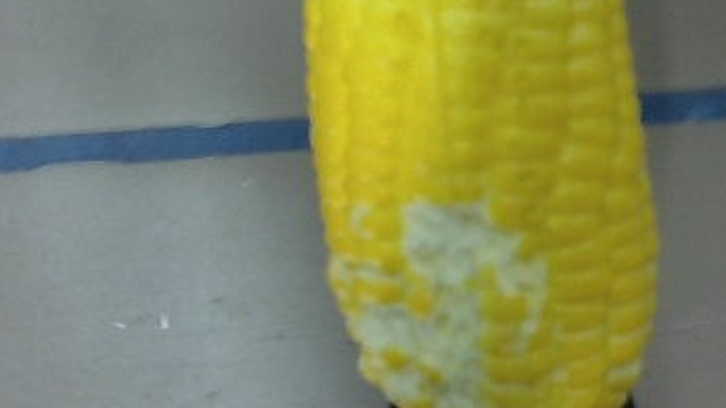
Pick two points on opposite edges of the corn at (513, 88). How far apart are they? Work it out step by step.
Real size ~ 4.3 cm
Edge pixels: (313, 113), (633, 74)
Apparent size = sqrt((633 - 313)**2 + (113 - 74)**2) = 322 px
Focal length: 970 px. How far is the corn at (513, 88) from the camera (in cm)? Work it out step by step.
Distance from the camera = focal length * real size / apparent size = 970 * 4.3 / 322 = 13.0 cm
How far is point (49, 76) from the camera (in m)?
0.28
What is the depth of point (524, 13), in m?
0.12
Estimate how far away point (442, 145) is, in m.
0.12
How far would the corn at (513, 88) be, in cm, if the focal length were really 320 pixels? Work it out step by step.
Distance from the camera = focal length * real size / apparent size = 320 * 4.3 / 322 = 4.3 cm
